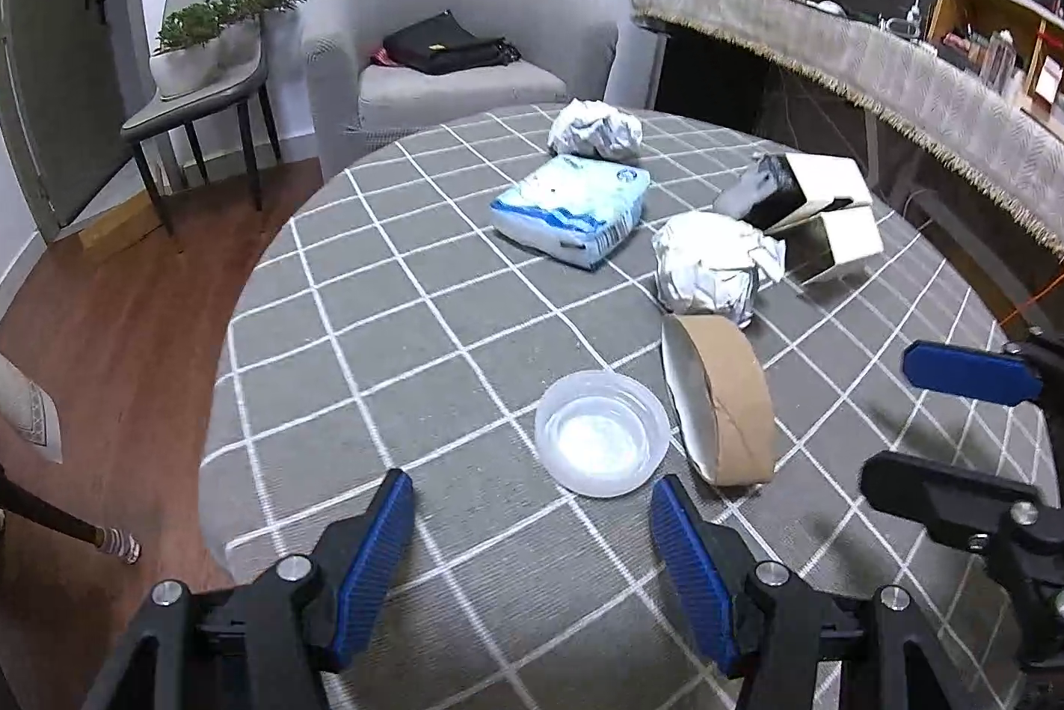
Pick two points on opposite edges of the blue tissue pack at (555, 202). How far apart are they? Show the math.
Real size ~ 6.4 cm
Opposite edges: (508, 188), (637, 226)
Size in pixels = sqrt((637 - 508)**2 + (226 - 188)**2) = 134 px
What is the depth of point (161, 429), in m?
0.678
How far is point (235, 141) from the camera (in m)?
1.263
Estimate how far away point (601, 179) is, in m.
0.223
